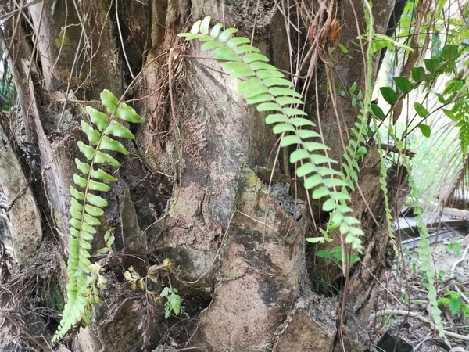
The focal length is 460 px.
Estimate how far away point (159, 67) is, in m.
0.834
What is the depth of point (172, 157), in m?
0.865
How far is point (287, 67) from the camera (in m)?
0.788
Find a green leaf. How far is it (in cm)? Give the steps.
Pixel: (119, 131)
Endpoints: (107, 127), (134, 136)
Size in the image = √((134 - 107)² + (136 - 127)²) = 28 px
Physical size ≈ 4.3 cm
Depth = focal length · physical size / size in the image = 460 · 4.3 / 28 = 70.6 cm
